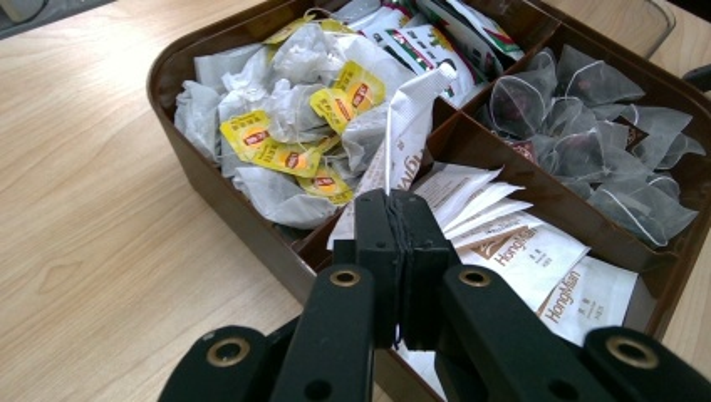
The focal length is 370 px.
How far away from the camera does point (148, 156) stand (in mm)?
227

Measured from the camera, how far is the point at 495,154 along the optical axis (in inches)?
8.05

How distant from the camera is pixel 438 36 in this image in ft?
0.834

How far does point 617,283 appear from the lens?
181 millimetres

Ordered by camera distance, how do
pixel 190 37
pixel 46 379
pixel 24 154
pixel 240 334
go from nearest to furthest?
pixel 240 334
pixel 46 379
pixel 190 37
pixel 24 154

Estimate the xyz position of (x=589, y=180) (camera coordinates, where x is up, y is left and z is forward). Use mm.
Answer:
(12, -135, 209)

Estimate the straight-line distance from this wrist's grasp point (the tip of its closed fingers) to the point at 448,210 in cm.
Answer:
7.8

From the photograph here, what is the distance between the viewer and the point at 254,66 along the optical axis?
0.219 meters

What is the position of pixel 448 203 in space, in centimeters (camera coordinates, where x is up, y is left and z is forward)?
(-0.1, -4.8, 18.7)

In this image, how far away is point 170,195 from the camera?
215mm

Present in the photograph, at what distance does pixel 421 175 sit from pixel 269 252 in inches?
4.36

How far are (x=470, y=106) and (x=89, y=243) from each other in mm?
226

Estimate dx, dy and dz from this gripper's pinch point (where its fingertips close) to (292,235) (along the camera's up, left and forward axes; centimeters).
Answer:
(-0.9, 4.1, 6.7)

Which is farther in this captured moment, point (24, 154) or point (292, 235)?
point (24, 154)

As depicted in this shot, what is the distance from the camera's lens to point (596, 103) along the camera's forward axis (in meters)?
0.230

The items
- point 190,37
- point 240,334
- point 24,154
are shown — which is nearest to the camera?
point 240,334

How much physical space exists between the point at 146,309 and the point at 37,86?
182mm

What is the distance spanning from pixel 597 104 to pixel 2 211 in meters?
0.355

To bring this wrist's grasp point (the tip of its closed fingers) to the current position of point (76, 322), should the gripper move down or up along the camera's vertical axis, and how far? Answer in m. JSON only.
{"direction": "down", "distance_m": 0.052}

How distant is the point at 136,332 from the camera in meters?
0.177

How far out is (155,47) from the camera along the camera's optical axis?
275mm

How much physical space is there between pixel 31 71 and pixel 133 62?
6.4 cm

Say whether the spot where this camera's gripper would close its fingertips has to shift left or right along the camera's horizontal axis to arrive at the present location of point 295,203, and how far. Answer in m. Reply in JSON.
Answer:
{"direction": "left", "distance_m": 0.036}

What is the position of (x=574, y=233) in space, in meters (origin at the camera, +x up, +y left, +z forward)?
(-0.017, -0.118, 0.195)

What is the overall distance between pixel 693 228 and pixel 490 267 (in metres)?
0.102

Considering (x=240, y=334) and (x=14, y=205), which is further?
(x=14, y=205)

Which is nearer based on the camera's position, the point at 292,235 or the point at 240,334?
the point at 240,334
